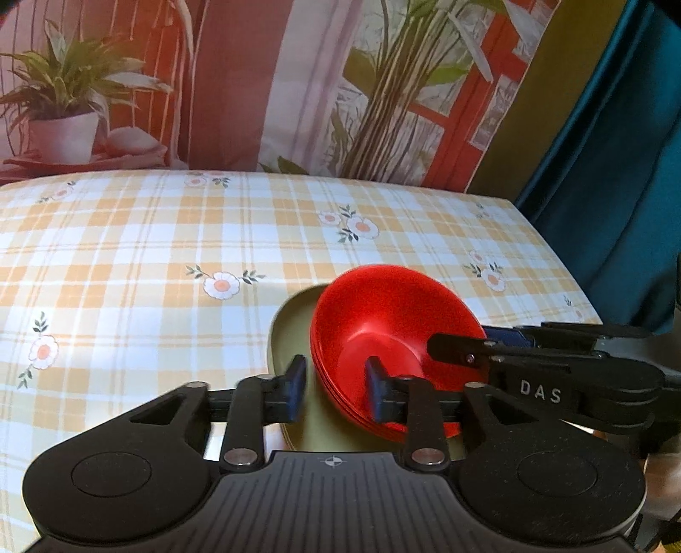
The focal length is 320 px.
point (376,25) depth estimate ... 0.318 m
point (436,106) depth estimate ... 0.427 m
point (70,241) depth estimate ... 0.237 m
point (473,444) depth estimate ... 0.072 m
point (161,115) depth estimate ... 0.361 m
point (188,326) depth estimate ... 0.226 m
